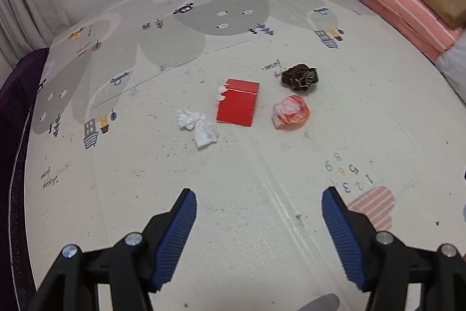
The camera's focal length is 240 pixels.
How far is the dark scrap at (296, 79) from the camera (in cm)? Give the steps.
True span ≈ 9.1 cm
Edge pixels: (286, 85), (316, 70)
Span in pixels = √((316 − 286)² + (85 − 70)²) = 34 px
Depth = focal length × true span / span in pixels = 240 × 9.1 / 34 = 64.2 cm
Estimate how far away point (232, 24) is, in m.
0.808
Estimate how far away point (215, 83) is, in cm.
64.7
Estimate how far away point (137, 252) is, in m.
0.071
